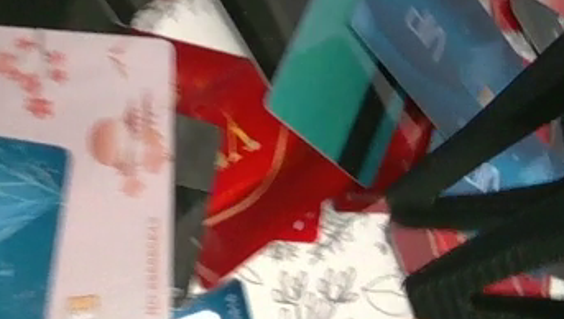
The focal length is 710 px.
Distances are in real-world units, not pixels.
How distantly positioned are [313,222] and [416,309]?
0.155 ft

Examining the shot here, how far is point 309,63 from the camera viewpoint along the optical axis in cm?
23.1

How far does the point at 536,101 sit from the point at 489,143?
1.8cm

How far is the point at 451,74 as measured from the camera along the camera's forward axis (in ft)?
0.905

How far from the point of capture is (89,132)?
0.181 meters

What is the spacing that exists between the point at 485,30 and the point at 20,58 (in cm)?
18.8

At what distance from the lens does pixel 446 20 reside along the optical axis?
274 millimetres

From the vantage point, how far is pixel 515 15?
30.3cm

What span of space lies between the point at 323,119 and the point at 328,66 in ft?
0.056

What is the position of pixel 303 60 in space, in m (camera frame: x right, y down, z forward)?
(0.006, -0.032, 0.229)

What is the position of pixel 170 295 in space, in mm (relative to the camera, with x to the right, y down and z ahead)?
(-32, 38, 200)

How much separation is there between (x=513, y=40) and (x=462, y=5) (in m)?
0.036

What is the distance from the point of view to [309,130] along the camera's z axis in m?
0.232

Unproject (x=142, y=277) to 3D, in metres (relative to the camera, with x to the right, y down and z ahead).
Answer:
(-0.039, 0.032, 0.194)

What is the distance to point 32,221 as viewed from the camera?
172mm

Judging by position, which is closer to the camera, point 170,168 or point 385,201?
point 170,168

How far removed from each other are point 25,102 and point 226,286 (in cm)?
8.3

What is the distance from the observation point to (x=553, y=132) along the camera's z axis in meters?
0.320

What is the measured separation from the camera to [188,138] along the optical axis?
0.202 meters
